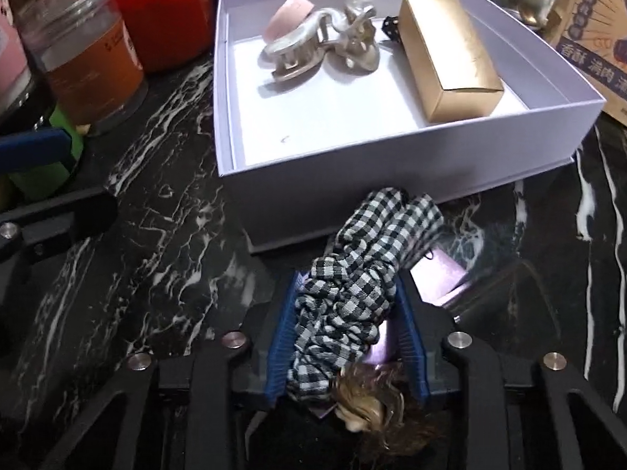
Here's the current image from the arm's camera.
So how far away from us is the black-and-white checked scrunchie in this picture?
about 10.0 centimetres

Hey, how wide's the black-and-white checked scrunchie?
about 3.1 centimetres

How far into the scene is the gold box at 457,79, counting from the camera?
about 17.6 centimetres

